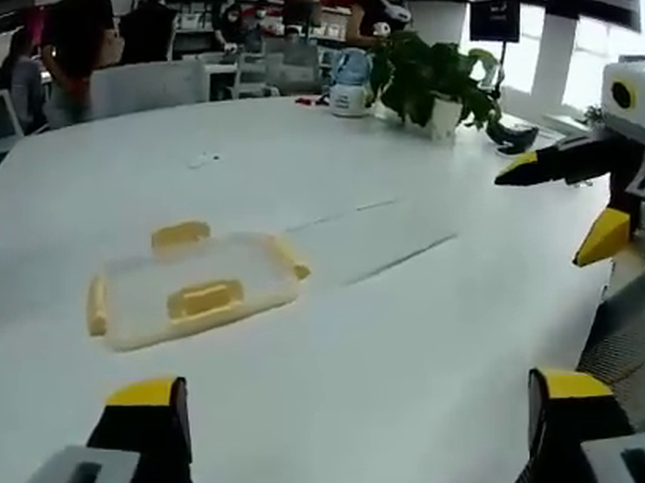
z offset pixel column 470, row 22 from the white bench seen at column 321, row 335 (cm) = 170.6
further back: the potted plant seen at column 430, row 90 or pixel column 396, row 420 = potted plant seen at column 430, row 90
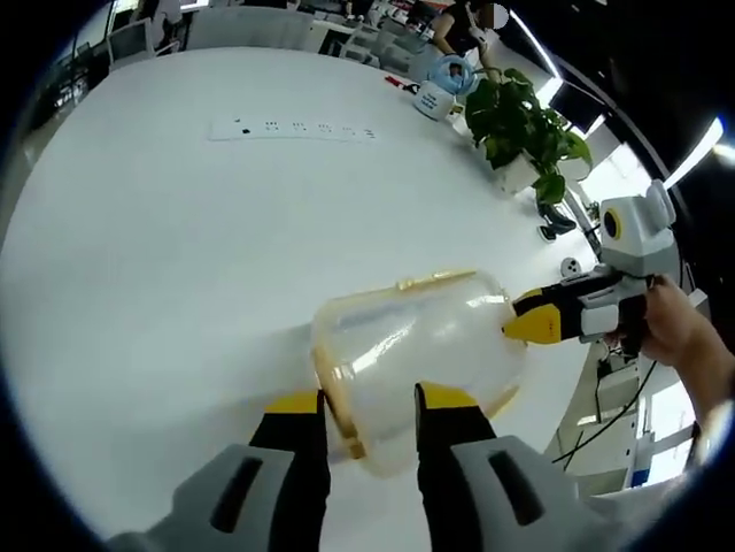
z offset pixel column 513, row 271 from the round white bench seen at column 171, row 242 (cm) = 21.4
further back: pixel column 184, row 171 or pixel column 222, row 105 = pixel column 222, row 105
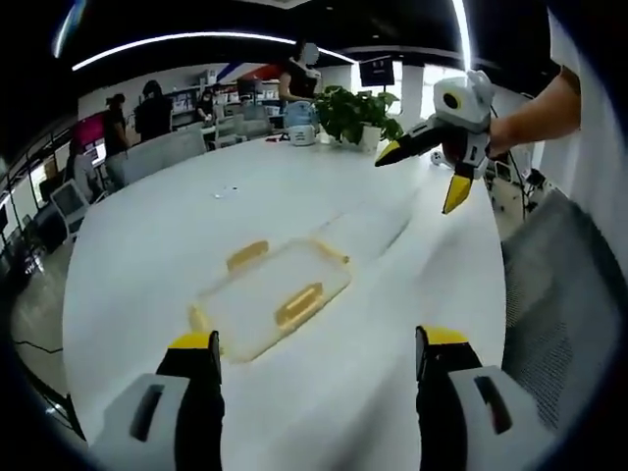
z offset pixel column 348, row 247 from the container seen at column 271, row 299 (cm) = 7.6
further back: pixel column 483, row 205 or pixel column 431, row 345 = pixel column 483, row 205
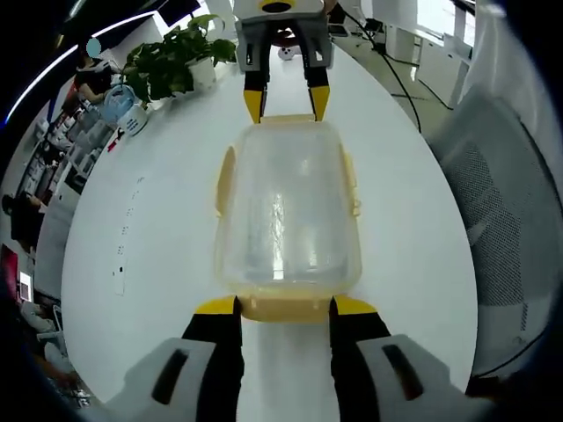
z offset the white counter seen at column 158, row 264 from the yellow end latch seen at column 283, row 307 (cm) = 12.4
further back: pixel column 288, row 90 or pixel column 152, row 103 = pixel column 152, row 103
